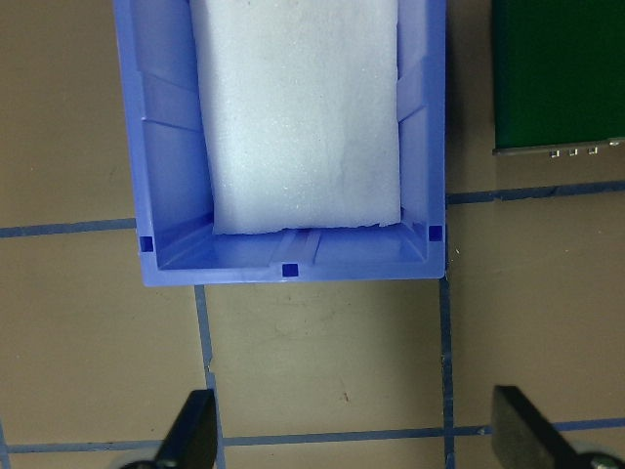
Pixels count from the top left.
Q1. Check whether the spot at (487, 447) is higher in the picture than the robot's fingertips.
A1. No.

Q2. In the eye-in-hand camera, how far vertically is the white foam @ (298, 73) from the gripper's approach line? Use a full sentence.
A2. Aligning the fingers with the white foam, as seen in the wrist camera, takes a vertical move of 0.167m up.

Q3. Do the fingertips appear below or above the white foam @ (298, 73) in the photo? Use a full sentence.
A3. In the photo, the fingertips are below the white foam @ (298, 73).

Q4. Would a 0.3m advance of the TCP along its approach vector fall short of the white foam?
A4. no

